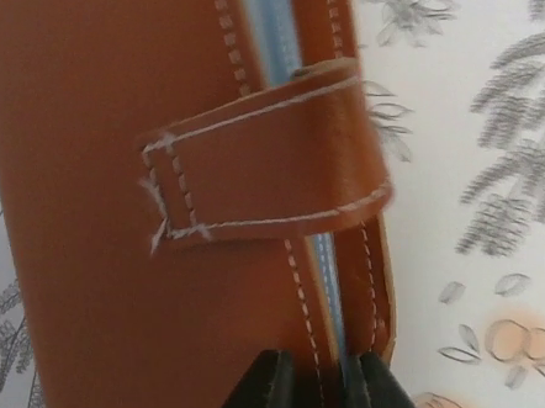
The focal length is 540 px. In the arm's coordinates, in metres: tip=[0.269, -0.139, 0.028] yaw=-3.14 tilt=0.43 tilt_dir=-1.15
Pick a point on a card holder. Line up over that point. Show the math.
Card holder: at (180, 168)
Where the gripper would land: (322, 381)
Error right in the image: about -0.021 m
Error up in the image: about 0.038 m
Image right, in the arm's axes = (cos(yaw), sin(yaw)) = (cos(-3.14), sin(-3.14)) = (-1.000, -0.002)
Image up, in the arm's axes = (-sin(yaw), cos(yaw)) = (0.002, -1.000)
Move = error right * image right + error up * image up = -0.021 * (-1.000, -0.002) + 0.038 * (0.002, -1.000) = (0.021, -0.038) m
Goal = tip + move = (0.269, -0.139) + (0.021, -0.038) = (0.290, -0.177) m
Length of the move = sqrt(0.021^2 + (-0.038)^2) = 0.043 m
Lined up already (within 0.02 m)? 0.043 >= 0.02, so no
